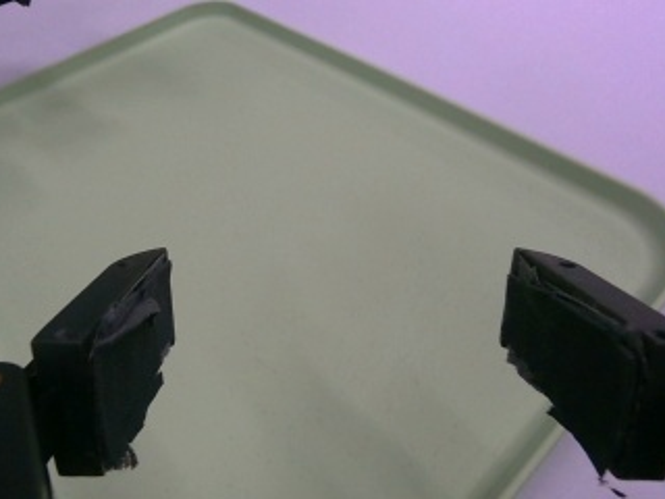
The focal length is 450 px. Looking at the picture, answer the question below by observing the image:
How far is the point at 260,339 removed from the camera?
0.631 feet

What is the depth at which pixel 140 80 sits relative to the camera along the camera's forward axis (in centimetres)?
32.3

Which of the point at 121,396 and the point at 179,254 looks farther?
the point at 179,254

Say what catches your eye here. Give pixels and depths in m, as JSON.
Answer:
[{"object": "tray", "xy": [275, 188], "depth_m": 0.248}]

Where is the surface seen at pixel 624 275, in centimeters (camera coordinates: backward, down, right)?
(-20.2, 1.1, 12.4)

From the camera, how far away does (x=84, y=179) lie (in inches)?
10.21

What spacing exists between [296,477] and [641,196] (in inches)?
7.55

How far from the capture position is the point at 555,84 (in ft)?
0.960

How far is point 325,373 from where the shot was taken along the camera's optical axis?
0.182 m

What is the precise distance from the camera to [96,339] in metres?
0.064

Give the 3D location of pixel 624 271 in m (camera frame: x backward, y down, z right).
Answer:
(-0.203, 0.009, 0.125)

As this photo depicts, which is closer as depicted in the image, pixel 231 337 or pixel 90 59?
pixel 231 337

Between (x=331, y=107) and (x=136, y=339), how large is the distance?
240 millimetres

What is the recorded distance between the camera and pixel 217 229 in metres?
0.232

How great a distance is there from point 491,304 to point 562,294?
0.118m

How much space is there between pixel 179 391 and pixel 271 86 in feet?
0.698

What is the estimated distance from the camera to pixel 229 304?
0.204m

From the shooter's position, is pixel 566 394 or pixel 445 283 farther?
pixel 445 283
